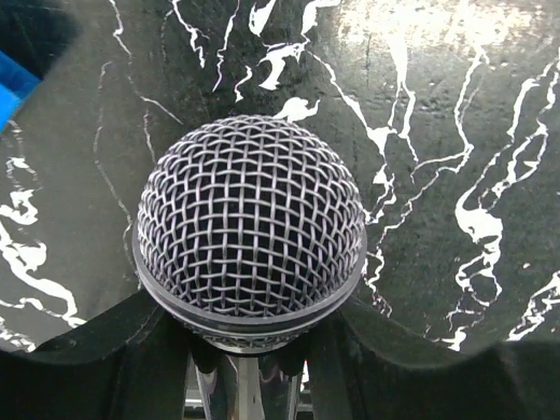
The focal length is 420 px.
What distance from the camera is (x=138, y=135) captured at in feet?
0.522

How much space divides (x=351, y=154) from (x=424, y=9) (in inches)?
2.21

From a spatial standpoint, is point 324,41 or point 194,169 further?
point 324,41

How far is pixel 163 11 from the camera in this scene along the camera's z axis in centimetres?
12.9

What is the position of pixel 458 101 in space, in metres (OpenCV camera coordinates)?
(0.063, -0.038, 0.153)

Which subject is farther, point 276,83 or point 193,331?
point 276,83

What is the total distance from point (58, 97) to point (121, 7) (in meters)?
0.043

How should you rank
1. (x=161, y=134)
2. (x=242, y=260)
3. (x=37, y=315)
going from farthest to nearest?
(x=37, y=315) → (x=161, y=134) → (x=242, y=260)

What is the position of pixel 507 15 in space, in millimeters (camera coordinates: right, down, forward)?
(70, -60, 134)

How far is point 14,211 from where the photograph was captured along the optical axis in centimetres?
18.4

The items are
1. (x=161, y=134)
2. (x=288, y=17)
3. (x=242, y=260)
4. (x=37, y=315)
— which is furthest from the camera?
(x=37, y=315)

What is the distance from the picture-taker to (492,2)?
13.1 centimetres

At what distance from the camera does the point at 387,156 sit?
16.9 cm

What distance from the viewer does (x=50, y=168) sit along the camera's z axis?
0.553 ft

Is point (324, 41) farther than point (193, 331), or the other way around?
point (324, 41)

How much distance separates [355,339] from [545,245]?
169mm

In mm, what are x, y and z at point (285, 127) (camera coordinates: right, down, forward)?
(1, -18, 92)

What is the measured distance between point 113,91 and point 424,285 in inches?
6.95

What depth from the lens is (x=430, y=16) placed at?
0.133m

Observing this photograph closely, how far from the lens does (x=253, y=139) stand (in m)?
0.087

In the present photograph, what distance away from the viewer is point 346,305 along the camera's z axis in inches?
3.75

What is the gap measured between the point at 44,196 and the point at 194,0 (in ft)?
0.360

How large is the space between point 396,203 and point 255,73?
0.084 metres
